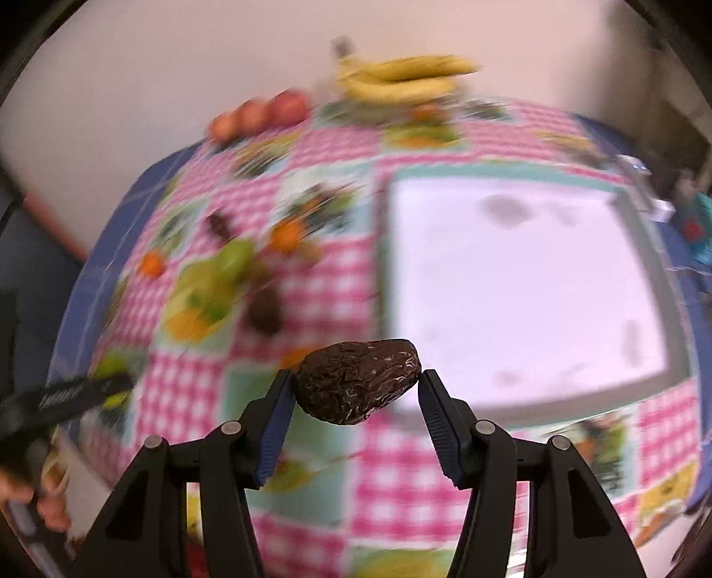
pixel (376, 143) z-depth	31.3 cm
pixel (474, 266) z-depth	21.2 cm
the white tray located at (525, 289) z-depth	19.3 cm
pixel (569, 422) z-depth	14.2 cm
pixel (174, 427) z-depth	20.0 cm
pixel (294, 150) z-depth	34.9 cm
